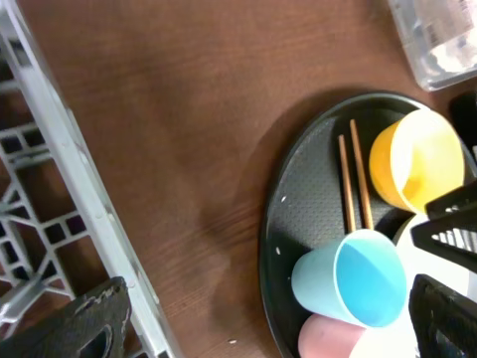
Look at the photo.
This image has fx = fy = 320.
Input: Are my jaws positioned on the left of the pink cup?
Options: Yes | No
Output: Yes
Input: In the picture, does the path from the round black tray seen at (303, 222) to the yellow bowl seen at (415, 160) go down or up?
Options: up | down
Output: up
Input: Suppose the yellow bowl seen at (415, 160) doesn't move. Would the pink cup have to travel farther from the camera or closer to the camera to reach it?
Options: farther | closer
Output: farther
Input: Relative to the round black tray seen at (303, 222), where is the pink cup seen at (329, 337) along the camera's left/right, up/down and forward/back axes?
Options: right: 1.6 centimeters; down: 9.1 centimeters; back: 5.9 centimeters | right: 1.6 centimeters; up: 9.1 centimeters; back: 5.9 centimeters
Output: right: 1.6 centimeters; down: 9.1 centimeters; back: 5.9 centimeters
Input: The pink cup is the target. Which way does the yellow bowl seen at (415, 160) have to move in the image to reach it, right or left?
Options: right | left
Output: left
